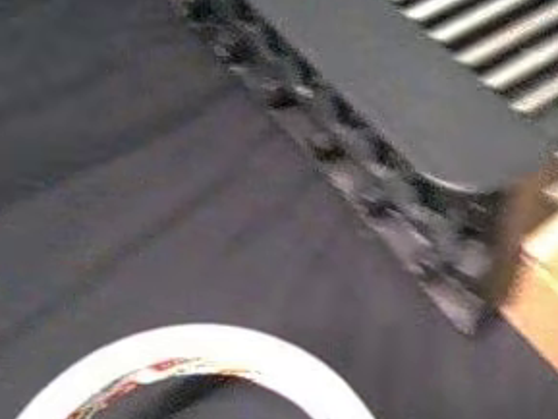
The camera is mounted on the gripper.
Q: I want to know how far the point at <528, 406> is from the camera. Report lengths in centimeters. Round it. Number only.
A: 22
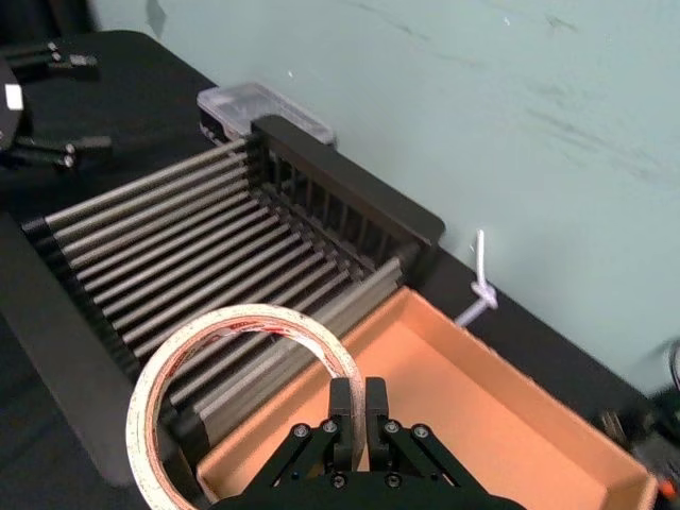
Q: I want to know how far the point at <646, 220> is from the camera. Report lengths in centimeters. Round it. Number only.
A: 29
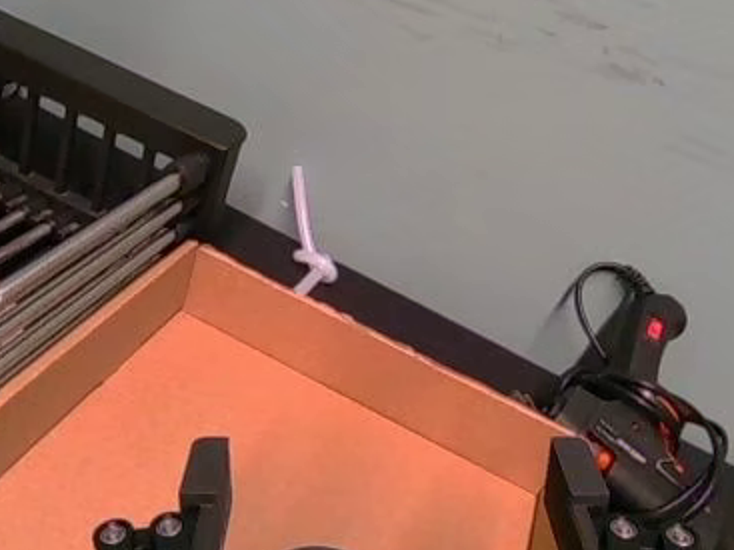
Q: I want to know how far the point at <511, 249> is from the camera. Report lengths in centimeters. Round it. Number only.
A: 43
